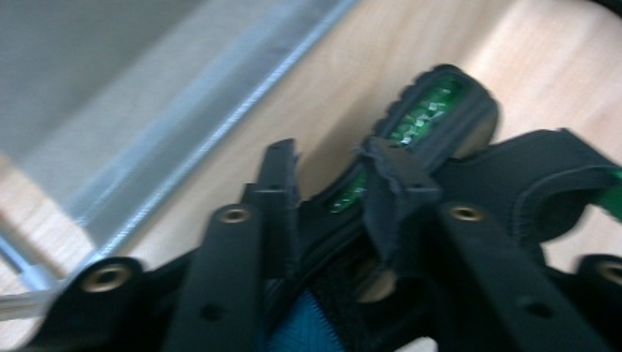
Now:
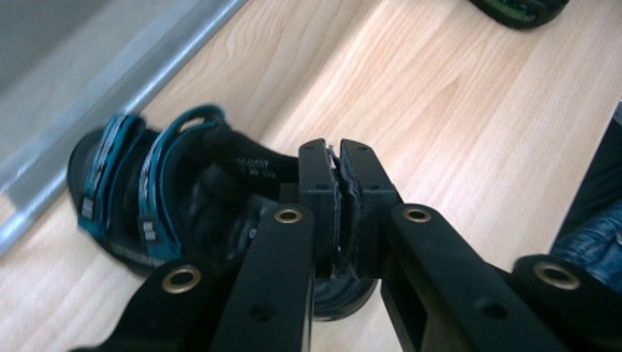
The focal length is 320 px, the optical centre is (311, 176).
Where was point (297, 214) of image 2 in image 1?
on the gripper
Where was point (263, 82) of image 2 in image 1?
[373, 105]
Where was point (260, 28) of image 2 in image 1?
[368, 40]
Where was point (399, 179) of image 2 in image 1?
hidden
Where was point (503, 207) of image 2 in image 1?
out of view
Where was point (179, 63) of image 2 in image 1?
[277, 78]
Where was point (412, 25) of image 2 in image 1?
[547, 42]
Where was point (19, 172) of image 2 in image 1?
[98, 200]
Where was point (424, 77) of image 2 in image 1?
[565, 105]
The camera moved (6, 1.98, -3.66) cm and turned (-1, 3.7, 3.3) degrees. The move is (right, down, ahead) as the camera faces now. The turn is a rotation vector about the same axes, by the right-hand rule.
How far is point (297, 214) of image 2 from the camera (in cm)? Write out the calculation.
Same point in image 1: it moves with the camera, so can't triangulate
Depth by eye: about 8.1 cm
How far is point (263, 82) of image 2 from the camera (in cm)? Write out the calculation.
Same point in image 1: (373, 105)
Lens distortion: small
With the camera's turn undone = (373, 105) rotated by (1, -3.7, -3.3) degrees = (348, 97)
Shift in x = 348 - 263 = 85 px
Pixels from centre = 348 - 311 = 37 px
Depth = (focal length * move right - pixels from centre * move ahead) / shift = (320 * 6 - 37 * (-3.66)) / 85 = (1920 - (-135.42)) / 85 = 2055.42 / 85 = 24.2 cm
